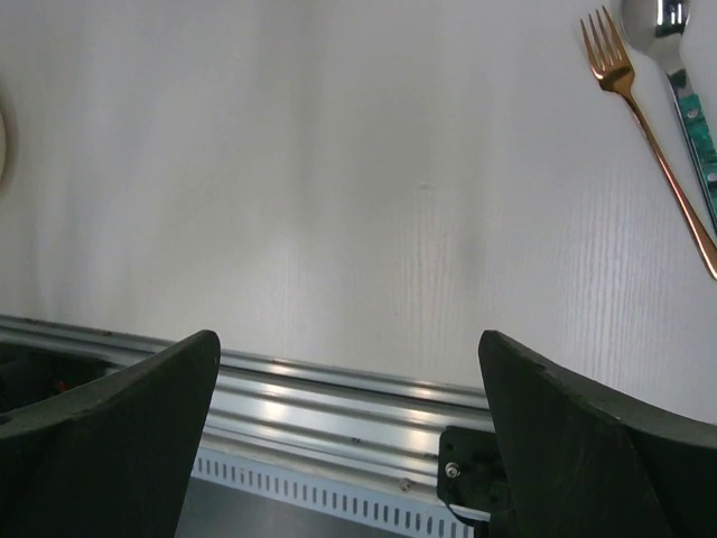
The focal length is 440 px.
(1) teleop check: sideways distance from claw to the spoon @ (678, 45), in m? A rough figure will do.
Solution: right 0.23 m
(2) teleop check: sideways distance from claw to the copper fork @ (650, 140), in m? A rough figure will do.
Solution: right 0.22 m
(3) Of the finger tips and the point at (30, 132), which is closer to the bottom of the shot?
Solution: the finger tips
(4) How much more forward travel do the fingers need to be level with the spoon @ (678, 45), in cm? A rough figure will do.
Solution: approximately 23 cm
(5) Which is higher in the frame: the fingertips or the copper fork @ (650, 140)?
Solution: the copper fork @ (650, 140)
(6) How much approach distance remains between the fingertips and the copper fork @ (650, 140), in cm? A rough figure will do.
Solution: approximately 19 cm
